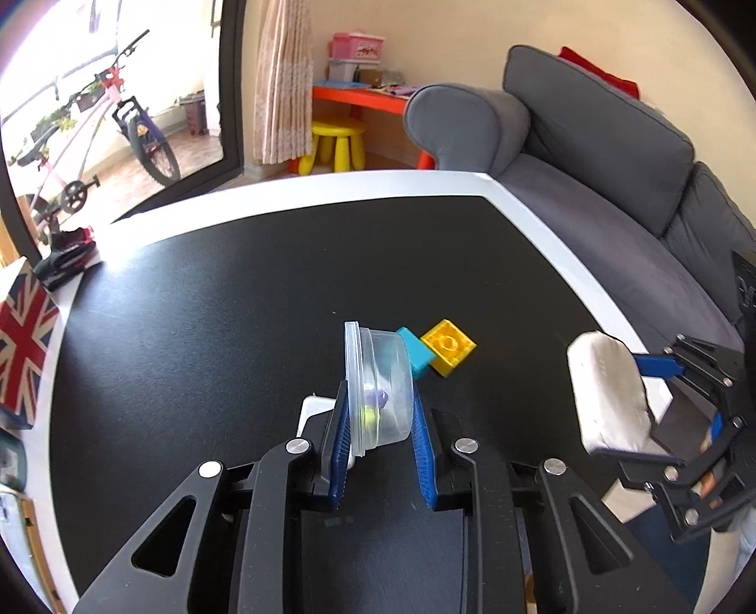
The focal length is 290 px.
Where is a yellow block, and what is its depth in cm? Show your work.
Position in the image: (450, 344)
Opposite edges: (429, 331), (461, 362)
Apparent size = sqrt((461 - 429)^2 + (362 - 331)^2) = 45 px
Real size: about 3.5 cm
Depth = focal length * real size / apparent size = 290 * 3.5 / 45 = 22.6 cm
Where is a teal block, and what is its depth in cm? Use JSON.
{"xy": [421, 354], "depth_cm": 20.2}
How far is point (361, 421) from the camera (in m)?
0.101
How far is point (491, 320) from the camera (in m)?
0.274
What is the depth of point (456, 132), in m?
0.505
